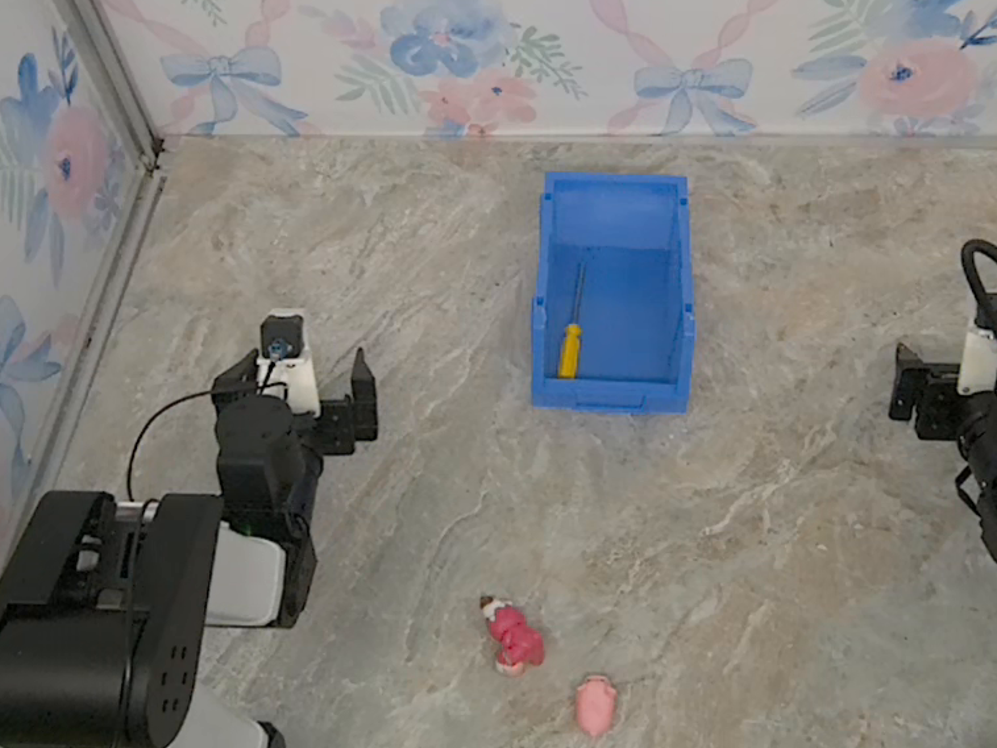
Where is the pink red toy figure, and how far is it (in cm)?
(518, 645), 81.9 cm
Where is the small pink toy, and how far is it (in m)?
(597, 702), 0.805 m
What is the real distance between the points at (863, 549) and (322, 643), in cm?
49.2
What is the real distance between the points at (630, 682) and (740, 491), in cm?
20.6
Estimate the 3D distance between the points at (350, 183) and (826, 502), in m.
0.651
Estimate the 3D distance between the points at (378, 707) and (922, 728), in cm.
45.1
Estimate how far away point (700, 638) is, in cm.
85.5
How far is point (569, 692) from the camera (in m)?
0.822
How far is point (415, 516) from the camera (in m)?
0.926
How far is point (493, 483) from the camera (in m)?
0.945
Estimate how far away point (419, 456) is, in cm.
96.2
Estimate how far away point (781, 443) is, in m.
0.973
